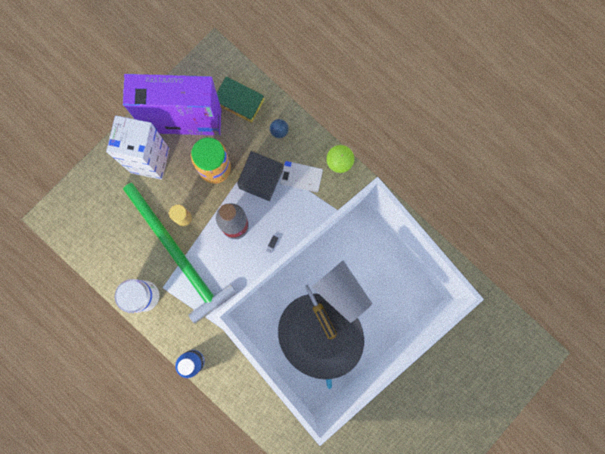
What is the depth value of the screwdriver seen at (322, 316)? Give it in m. -> 1.20 m
Find the depth of the can seen at (136, 296). Give it in m. -> 1.21 m
What's the camera's distance to the box seen at (260, 175)? Give it in m. -> 1.30 m
